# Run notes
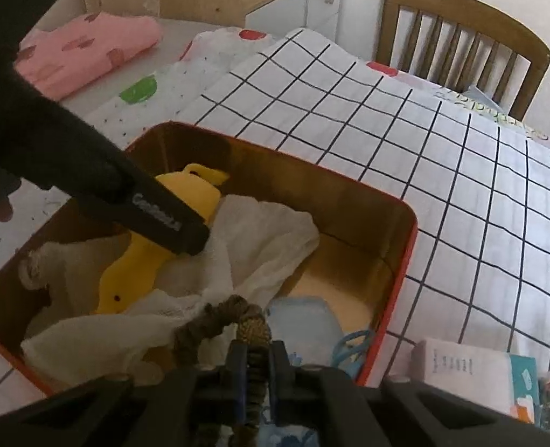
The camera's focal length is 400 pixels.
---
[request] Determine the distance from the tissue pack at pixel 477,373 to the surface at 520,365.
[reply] 1.4 inches.
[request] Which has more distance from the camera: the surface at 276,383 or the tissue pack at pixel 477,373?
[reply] The tissue pack at pixel 477,373.
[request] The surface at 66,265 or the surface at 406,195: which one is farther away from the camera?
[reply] The surface at 406,195.
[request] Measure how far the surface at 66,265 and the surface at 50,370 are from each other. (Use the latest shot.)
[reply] 2.4 inches.
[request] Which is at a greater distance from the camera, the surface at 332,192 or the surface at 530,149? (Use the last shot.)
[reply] The surface at 530,149.
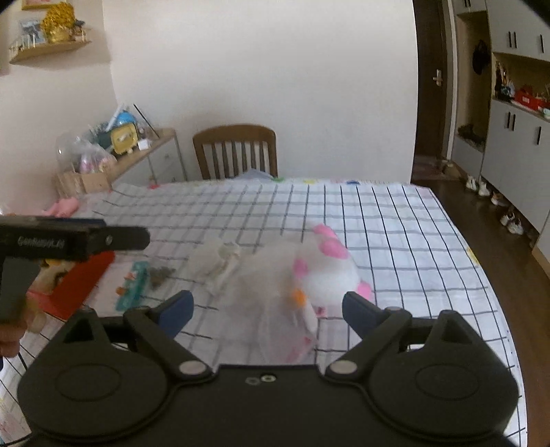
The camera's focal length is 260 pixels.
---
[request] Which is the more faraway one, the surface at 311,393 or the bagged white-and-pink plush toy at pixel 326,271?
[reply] The bagged white-and-pink plush toy at pixel 326,271.
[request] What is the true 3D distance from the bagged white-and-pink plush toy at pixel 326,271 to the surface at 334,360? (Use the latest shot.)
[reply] 4.1 inches.
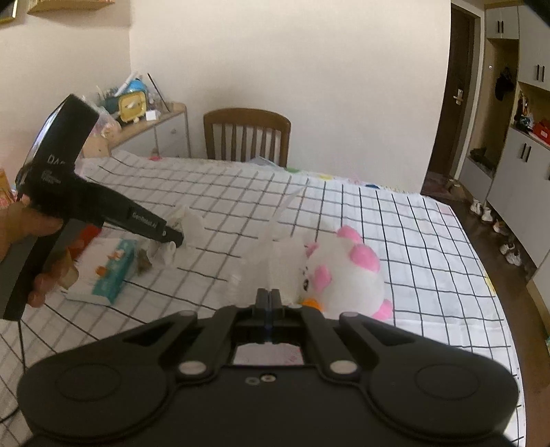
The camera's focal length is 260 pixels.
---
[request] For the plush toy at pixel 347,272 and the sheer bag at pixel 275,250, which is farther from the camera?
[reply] The sheer bag.
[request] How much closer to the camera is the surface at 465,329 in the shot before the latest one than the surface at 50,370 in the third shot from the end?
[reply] 3.4 inches.
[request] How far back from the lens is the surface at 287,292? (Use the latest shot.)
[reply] 9.9 inches.
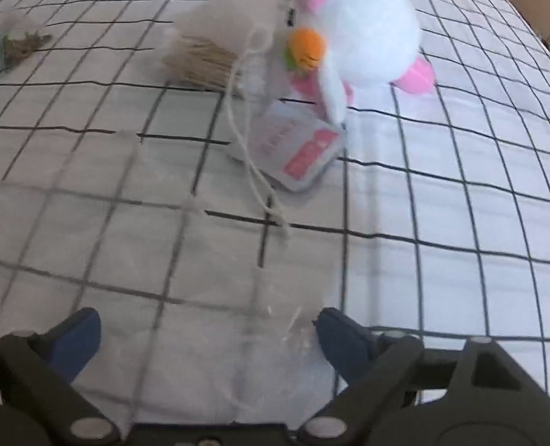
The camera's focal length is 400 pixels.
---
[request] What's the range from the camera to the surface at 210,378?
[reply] 5.8 inches.
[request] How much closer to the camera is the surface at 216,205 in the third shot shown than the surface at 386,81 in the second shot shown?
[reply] 20.4 inches.
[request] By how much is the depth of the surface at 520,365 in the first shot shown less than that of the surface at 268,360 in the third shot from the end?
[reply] 2.6 inches.
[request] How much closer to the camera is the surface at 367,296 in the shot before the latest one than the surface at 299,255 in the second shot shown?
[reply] 3.1 inches.
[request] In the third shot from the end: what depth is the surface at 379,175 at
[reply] 50.5 inches.
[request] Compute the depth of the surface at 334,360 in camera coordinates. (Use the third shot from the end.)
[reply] 10.3 inches.
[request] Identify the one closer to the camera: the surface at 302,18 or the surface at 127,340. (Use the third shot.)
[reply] The surface at 127,340.
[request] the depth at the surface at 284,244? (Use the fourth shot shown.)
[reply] 7.3 inches.
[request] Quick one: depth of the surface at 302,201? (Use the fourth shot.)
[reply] 7.9 inches.
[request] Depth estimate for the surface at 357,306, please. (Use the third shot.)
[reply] 8.7 inches.
